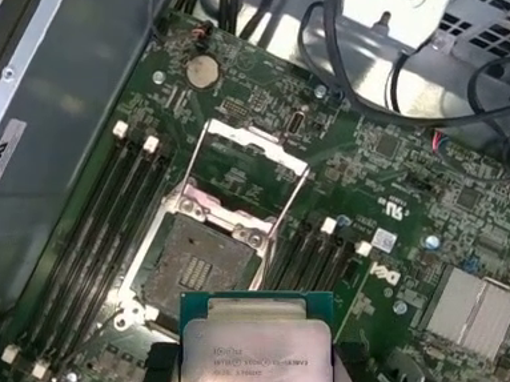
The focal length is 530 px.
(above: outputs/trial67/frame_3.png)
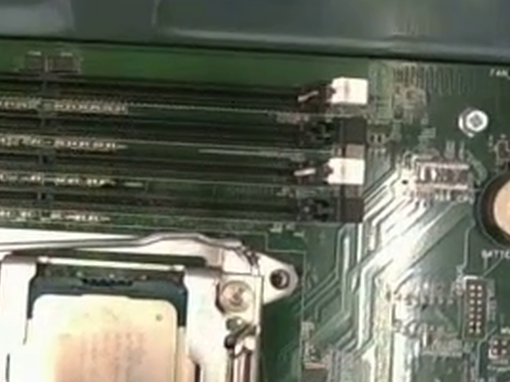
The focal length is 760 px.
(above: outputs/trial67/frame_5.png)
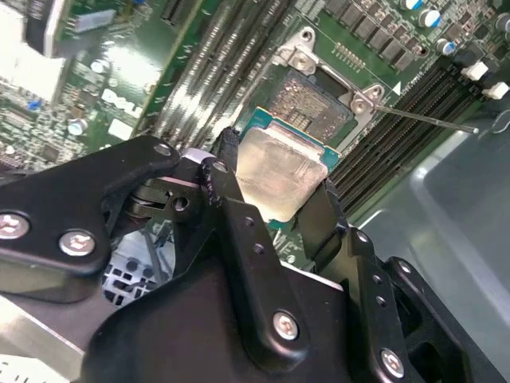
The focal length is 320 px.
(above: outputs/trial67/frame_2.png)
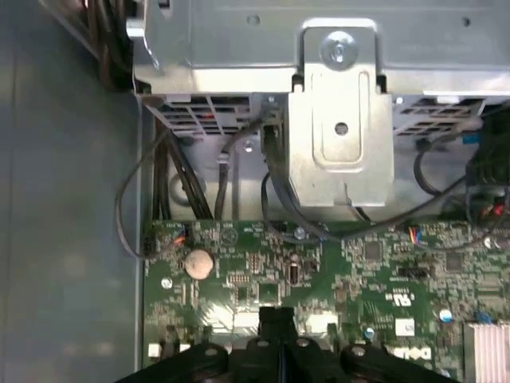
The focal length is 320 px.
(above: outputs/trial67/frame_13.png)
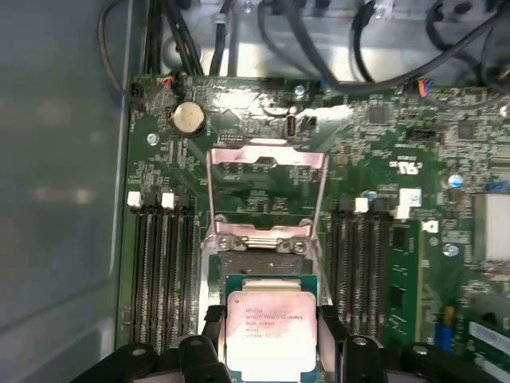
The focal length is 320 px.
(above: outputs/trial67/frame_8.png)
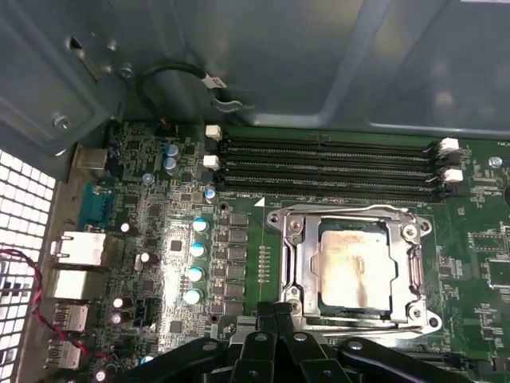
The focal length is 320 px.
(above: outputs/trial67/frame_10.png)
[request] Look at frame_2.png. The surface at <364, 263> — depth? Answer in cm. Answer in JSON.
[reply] {"estimate_cm": 10.0}
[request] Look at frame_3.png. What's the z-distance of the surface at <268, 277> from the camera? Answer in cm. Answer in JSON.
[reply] {"estimate_cm": 32.5}
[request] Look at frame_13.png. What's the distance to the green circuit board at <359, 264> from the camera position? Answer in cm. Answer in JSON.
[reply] {"estimate_cm": 22.4}
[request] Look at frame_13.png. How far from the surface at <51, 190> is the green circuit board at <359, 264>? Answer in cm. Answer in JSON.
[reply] {"estimate_cm": 19.1}
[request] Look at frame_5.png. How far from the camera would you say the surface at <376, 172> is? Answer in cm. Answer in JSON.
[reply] {"estimate_cm": 22.0}
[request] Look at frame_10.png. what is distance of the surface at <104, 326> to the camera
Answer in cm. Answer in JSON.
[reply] {"estimate_cm": 17.6}
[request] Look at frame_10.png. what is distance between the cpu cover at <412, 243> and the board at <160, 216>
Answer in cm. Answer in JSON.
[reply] {"estimate_cm": 15.4}
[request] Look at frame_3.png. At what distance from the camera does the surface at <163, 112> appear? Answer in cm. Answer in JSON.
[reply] {"estimate_cm": 32.5}
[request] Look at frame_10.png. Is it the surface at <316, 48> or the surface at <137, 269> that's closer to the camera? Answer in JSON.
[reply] {"estimate": "surface at <316, 48>"}
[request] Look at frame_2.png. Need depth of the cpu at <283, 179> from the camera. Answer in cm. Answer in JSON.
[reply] {"estimate_cm": 14.6}
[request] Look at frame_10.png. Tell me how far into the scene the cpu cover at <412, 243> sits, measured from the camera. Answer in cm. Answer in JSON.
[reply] {"estimate_cm": 18.9}
